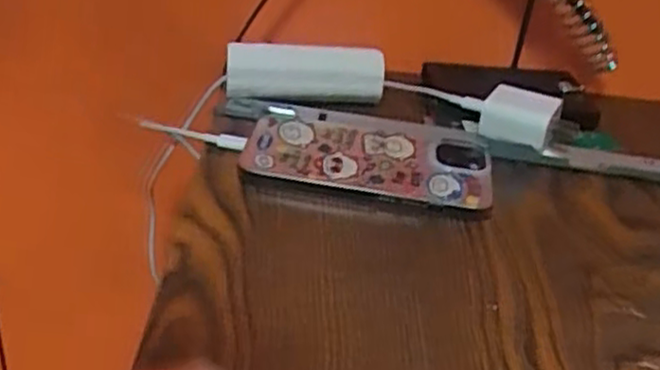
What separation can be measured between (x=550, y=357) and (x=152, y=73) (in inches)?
10.13

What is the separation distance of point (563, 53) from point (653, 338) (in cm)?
23.3

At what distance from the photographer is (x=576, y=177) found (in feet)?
1.430

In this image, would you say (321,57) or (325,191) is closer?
(325,191)

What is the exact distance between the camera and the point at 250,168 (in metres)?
0.404

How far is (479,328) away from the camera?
328mm

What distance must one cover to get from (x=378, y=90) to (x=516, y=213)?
4.65 inches

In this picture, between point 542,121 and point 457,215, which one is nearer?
point 457,215

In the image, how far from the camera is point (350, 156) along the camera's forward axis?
0.410 m

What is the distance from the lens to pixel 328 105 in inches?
18.04

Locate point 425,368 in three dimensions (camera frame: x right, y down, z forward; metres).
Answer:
(0.040, 0.077, 0.309)

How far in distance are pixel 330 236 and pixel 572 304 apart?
0.404ft

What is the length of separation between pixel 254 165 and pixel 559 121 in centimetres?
18.2

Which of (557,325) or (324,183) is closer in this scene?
(557,325)

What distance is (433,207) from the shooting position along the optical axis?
1.281 ft

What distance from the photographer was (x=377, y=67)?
0.449 metres

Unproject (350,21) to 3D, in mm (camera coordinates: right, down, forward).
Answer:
(15, -114, 517)

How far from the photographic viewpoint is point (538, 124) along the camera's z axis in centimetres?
43.1

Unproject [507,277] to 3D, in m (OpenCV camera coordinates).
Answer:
(0.086, 0.045, 0.359)

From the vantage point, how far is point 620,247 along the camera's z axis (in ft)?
1.281

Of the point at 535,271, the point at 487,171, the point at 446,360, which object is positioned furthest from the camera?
the point at 487,171

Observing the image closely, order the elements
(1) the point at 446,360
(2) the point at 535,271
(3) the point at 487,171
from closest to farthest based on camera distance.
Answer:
(1) the point at 446,360 < (2) the point at 535,271 < (3) the point at 487,171

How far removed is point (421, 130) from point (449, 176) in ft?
0.179
